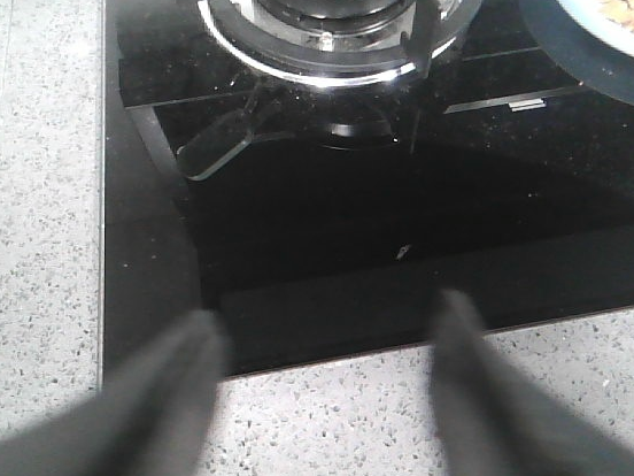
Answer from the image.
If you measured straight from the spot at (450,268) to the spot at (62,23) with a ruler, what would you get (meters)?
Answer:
About 0.283 m
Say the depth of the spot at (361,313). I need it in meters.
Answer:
About 0.267 m
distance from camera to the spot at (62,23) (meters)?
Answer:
About 0.359 m
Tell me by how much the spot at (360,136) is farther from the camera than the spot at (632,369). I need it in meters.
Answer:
About 0.059 m
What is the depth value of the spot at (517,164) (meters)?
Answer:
About 0.300 m
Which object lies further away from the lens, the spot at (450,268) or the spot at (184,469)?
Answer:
The spot at (450,268)
